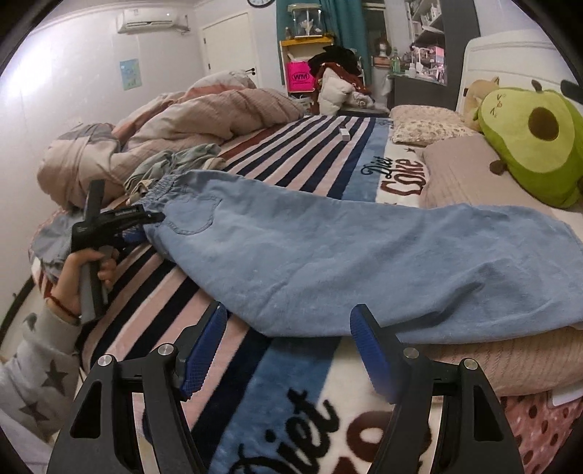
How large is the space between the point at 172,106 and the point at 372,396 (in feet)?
3.285

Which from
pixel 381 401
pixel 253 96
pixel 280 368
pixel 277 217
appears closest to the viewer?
pixel 381 401

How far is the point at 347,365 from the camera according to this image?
0.635 ft

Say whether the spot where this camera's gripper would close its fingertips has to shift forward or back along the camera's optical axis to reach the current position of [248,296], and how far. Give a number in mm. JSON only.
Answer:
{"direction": "forward", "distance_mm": 95}

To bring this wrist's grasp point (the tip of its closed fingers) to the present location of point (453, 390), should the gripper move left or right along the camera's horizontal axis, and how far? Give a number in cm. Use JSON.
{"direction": "right", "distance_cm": 6.3}

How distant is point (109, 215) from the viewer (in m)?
0.249

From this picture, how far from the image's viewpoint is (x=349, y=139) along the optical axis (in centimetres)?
72.6

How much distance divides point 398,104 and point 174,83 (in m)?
2.869

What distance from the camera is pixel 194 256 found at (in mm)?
283

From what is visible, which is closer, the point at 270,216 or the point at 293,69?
the point at 270,216

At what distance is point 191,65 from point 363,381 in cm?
385.5

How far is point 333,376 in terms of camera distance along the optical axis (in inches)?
7.34

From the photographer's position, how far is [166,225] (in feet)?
1.099

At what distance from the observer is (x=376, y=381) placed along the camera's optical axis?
72 millimetres

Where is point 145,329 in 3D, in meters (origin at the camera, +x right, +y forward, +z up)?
(-0.185, 0.242, -0.107)

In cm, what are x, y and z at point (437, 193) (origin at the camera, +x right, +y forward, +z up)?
(27.4, 32.8, 9.9)

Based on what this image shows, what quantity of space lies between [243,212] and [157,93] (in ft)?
9.892

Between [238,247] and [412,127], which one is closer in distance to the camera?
[238,247]

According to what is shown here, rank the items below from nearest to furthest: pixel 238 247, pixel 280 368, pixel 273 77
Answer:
pixel 280 368, pixel 238 247, pixel 273 77

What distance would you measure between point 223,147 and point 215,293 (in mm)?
753

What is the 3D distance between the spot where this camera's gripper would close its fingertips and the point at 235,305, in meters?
0.115

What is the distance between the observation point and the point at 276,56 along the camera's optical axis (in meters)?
2.186

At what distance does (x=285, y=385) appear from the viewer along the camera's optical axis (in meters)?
0.186

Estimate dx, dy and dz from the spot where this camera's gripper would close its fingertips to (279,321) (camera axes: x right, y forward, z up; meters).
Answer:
(-0.007, 0.076, -0.033)

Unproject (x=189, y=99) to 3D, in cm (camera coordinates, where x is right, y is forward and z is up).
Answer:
(-39.4, 71.4, 61.5)

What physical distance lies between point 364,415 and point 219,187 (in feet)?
1.237

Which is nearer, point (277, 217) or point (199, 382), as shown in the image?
point (199, 382)
